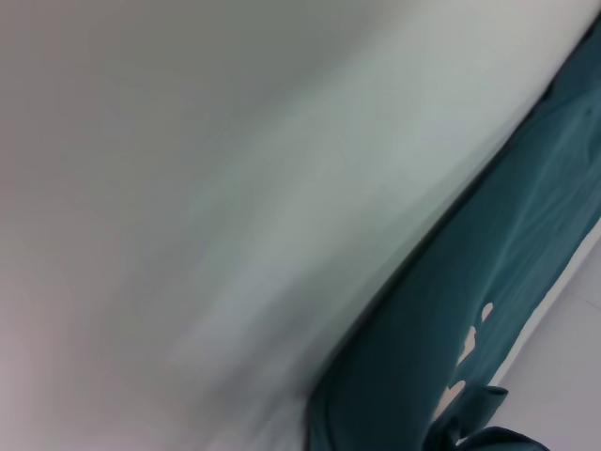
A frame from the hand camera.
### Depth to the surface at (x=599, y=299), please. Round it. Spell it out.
One hundred ten centimetres

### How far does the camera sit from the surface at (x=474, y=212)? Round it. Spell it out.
Twenty-three centimetres

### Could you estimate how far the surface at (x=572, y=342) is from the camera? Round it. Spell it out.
One hundred six centimetres

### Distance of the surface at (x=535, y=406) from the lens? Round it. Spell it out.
One hundred one centimetres

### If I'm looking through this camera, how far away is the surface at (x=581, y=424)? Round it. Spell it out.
Ninety-eight centimetres

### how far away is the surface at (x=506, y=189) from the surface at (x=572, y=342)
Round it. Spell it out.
Ninety-five centimetres

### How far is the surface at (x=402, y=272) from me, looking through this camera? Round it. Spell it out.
Twenty-three centimetres

